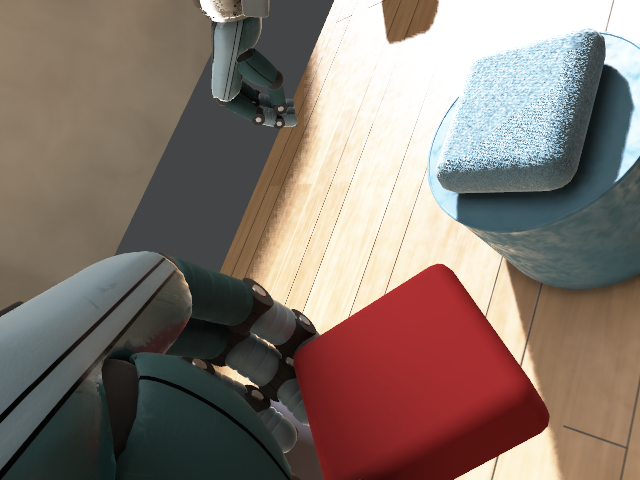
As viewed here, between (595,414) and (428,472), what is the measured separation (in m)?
1.147

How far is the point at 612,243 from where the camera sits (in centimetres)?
98.4

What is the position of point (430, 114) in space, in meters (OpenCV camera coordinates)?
(0.439, -0.498, 1.852)

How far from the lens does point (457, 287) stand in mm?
136

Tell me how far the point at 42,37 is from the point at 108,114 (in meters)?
0.678

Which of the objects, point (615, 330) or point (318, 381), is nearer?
point (318, 381)

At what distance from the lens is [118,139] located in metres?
3.854

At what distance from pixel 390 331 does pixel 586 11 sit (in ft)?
5.917

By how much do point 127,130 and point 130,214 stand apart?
70.1cm

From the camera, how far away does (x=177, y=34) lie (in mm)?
4122

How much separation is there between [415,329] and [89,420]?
0.091 m

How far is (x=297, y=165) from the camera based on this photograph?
94.80 inches

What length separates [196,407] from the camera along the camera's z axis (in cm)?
7.6

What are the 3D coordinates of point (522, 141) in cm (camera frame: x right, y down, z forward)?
(39.1, -19.0, 90.1)

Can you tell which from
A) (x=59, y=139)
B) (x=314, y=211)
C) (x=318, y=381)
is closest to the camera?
(x=318, y=381)

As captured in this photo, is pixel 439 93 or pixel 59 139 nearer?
pixel 439 93

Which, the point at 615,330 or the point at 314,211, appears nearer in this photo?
the point at 615,330

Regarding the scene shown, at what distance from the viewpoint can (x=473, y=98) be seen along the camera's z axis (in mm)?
1041

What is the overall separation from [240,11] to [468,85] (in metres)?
0.827

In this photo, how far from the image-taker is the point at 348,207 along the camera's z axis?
6.468 feet

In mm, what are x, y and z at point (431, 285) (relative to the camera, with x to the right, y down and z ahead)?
(33, 14, 139)

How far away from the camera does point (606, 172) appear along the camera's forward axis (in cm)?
86.6

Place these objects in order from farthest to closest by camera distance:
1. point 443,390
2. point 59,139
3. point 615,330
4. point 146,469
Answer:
point 59,139, point 615,330, point 443,390, point 146,469
